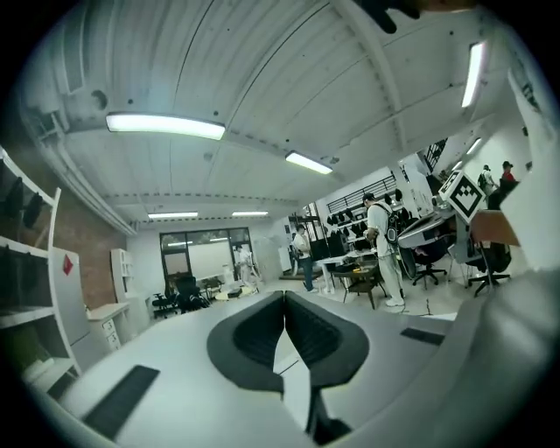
I'd like to know which is nearer the camera: point <284, 276> or point <236, 129>.
=> point <236, 129>
What's the distance from my viewpoint to point <313, 120>?
=> around 1.62 m
Measured from the camera, is point <346, 112> farther than point <165, 179>?
=> no
